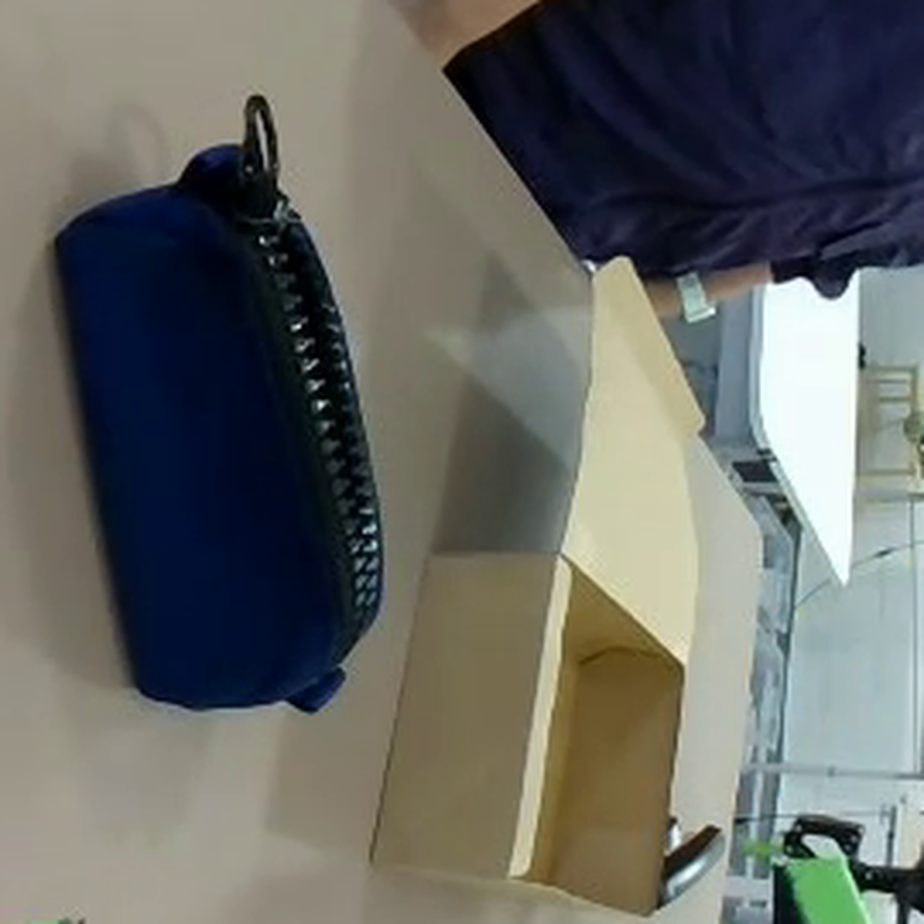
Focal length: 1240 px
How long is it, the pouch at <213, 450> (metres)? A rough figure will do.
Roughly 0.21 m.

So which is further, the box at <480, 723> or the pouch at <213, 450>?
The box is farther.

